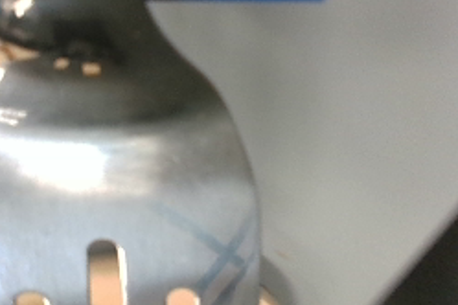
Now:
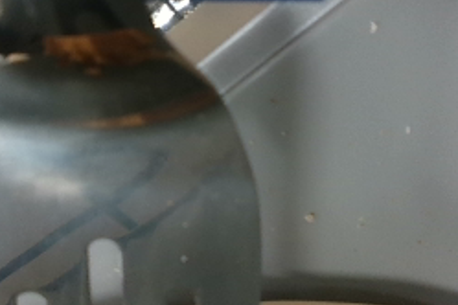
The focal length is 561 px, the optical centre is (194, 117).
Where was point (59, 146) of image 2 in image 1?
moved
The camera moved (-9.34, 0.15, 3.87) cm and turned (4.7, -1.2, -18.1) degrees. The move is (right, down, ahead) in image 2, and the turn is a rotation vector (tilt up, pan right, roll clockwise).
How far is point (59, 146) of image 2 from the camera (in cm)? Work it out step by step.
Same point in image 1: it moved, so can't triangulate
Depth ≈ 7.5 cm
